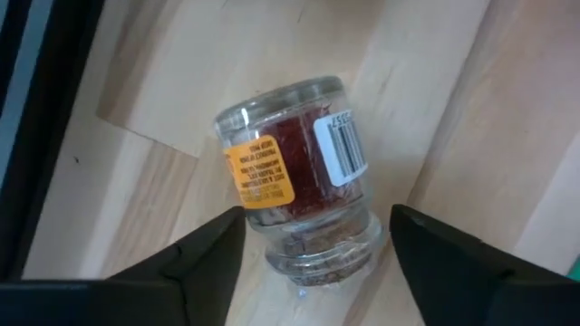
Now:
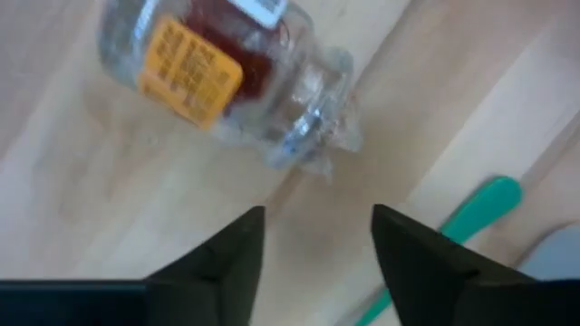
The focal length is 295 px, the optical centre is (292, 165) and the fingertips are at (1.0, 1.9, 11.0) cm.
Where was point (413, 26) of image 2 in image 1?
[467, 100]
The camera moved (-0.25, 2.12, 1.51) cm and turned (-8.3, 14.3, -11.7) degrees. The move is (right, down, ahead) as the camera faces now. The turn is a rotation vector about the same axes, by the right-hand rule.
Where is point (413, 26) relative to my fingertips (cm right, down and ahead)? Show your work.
In image 1: (467, 100)
Lens distortion: small
Without the rotation = (467, 100) rotated by (8.3, -14.3, 11.7) degrees = (395, 91)
Parallax in y = 91 - 26 = 65 px
Pixels from centre = 91 - 165 = -74 px
Depth = (focal length * move down - pixels from centre * move ahead) / parallax = (295 * 2.12 - (-74) * 1.51) / 65 = (625.4 - (-111.74)) / 65 = 737.14 / 65 = 11.3 cm
Right of the camera = (x - centre x) * depth / focal length = (413 - 292) * 11.3 / 295 = 4.6 cm
Down from the camera = (y - centre y) * depth / focal length = (26 - 165) * 11.3 / 295 = -5.3 cm
From the fingertips = (right, down, depth) - fingertips = (4.6, -5.3, 11.3) - (1.0, 1.9, 11.0) = (3.6, -7.2, 0.3) cm
Would the fingertips close on that exact spot? no
